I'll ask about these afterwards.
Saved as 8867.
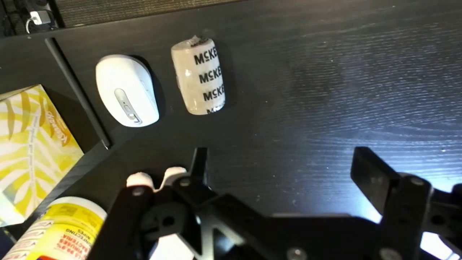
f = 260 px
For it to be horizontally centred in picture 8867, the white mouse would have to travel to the right.
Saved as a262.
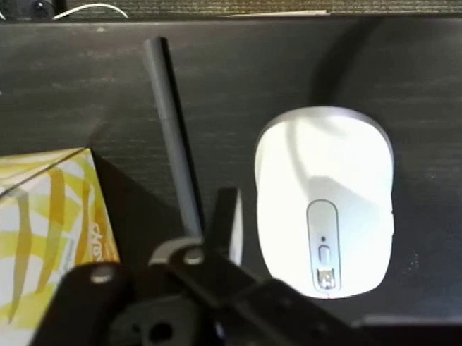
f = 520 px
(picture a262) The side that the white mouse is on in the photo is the right.
